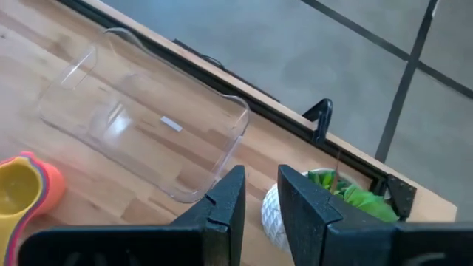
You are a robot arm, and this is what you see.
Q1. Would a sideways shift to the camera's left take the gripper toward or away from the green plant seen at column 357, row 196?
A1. Away from.

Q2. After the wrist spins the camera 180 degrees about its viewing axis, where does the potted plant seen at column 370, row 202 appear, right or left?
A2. Left.

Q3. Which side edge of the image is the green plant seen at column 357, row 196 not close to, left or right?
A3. Left.

